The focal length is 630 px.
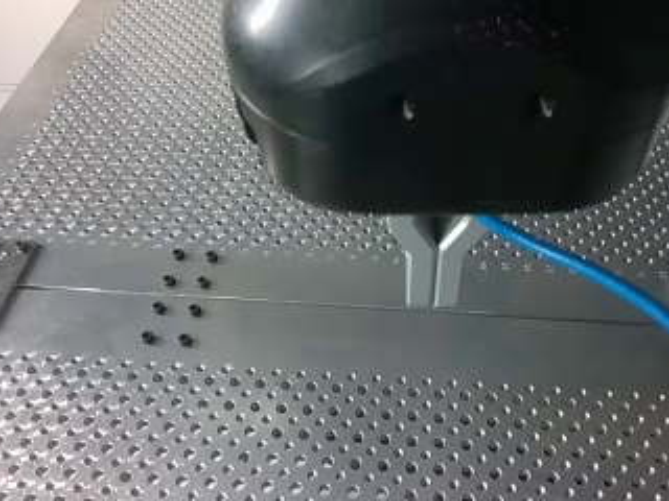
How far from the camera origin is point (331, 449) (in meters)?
0.458

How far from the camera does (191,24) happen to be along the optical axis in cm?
85.9

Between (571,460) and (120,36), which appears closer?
(571,460)

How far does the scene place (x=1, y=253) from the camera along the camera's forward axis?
0.597 meters

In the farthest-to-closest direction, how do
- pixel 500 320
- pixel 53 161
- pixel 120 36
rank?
pixel 120 36 → pixel 53 161 → pixel 500 320

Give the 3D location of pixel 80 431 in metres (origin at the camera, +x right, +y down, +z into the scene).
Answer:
(-0.185, 0.133, 0.479)

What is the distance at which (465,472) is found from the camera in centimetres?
44.1

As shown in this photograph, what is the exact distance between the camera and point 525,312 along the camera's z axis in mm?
530

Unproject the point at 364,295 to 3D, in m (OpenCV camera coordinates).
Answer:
(0.026, 0.039, 0.551)

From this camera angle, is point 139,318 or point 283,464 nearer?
point 283,464

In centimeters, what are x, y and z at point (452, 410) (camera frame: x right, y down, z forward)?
(8.9, 12.1, 47.3)

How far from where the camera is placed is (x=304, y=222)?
61.1cm

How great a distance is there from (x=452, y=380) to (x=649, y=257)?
0.229 meters

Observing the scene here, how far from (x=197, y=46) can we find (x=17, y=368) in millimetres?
466

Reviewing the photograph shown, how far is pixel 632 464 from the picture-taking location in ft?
1.438

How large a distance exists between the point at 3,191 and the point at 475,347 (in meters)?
0.484

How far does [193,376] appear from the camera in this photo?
0.505 metres

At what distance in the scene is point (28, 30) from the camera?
172.6 centimetres

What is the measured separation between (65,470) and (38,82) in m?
0.499

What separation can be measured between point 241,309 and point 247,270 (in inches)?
1.71

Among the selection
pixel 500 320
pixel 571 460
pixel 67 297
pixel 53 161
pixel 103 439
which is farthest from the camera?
pixel 53 161

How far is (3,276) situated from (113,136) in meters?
0.201

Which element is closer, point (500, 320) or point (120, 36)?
point (500, 320)
